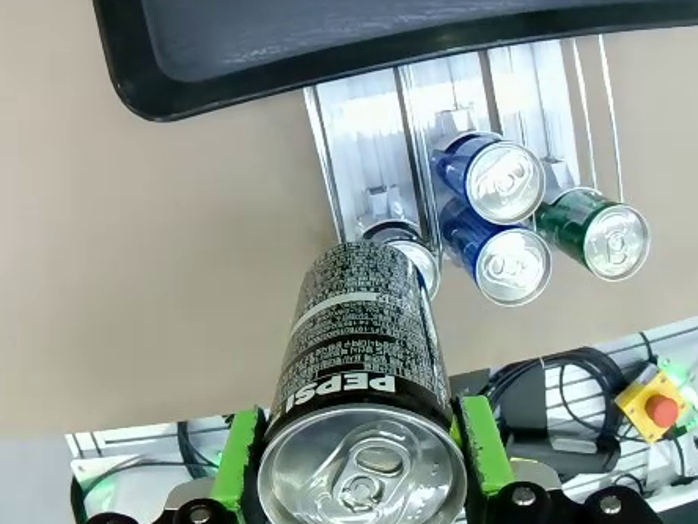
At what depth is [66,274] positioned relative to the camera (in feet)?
1.624

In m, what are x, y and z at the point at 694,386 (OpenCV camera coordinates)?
(0.485, 0.168, 0.683)

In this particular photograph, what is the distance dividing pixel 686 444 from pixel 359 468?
2.558ft

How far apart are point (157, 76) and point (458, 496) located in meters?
0.403

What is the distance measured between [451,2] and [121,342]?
1.396 ft

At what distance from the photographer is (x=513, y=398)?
0.692m

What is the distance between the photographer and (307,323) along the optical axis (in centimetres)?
16.9

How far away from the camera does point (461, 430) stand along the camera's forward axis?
0.134 meters

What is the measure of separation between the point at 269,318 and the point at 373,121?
198 mm

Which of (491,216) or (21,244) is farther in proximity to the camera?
(21,244)

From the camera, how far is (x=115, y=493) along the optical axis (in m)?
0.682

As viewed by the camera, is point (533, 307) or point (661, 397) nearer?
point (533, 307)

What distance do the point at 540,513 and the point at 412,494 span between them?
38 millimetres

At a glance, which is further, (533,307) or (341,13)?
(533,307)

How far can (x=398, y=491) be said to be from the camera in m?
0.125

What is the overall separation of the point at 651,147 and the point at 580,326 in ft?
0.614

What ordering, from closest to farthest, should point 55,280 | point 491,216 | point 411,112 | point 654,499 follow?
1. point 491,216
2. point 411,112
3. point 55,280
4. point 654,499

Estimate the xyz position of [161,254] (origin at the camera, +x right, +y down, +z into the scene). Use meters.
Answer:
(-0.169, -0.008, 0.494)

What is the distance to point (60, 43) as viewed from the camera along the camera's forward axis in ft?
1.440

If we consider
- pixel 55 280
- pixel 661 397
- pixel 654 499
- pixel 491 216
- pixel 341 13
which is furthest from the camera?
pixel 654 499

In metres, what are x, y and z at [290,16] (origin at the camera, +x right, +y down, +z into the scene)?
(-0.044, -0.193, 0.419)

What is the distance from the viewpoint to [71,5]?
43.0 centimetres

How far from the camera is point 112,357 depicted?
1.705 feet
